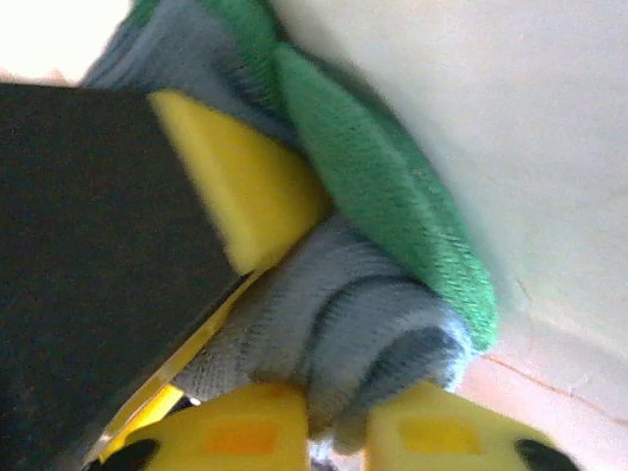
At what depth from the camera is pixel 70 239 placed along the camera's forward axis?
2.51 inches

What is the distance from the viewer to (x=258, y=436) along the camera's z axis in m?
0.068

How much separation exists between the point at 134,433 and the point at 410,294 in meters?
0.047

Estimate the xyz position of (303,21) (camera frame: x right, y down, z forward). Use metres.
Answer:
(-0.002, -0.041, 0.087)

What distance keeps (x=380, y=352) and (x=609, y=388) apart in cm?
4.5

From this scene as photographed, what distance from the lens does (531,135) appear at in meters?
0.062

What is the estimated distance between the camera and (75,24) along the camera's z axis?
0.263 metres

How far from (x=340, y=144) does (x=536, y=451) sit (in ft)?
0.182

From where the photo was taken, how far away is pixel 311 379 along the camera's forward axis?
0.254 feet

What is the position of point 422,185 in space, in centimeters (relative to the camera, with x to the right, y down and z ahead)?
(1.9, -0.9, 7.8)

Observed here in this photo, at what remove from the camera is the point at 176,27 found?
84mm

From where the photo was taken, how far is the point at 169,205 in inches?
2.88

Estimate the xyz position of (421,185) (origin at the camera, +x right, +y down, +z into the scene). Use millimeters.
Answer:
(18, -9, 78)

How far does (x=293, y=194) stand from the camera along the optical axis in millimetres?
91

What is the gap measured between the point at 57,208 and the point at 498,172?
64 millimetres

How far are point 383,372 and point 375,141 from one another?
3.8 centimetres

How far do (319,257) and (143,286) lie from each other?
0.030 meters

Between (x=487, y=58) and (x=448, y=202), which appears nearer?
(x=487, y=58)

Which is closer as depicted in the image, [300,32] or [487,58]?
[487,58]

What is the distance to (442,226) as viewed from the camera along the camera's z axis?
7.9 centimetres
